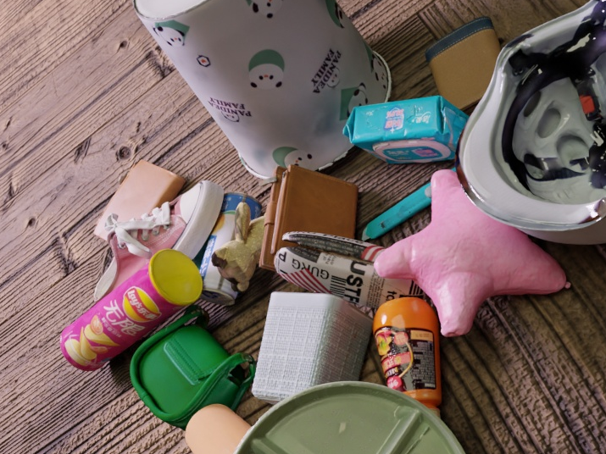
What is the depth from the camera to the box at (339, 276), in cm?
81.8
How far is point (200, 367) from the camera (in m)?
0.860
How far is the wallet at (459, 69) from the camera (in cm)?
91.3
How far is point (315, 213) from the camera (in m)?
0.867
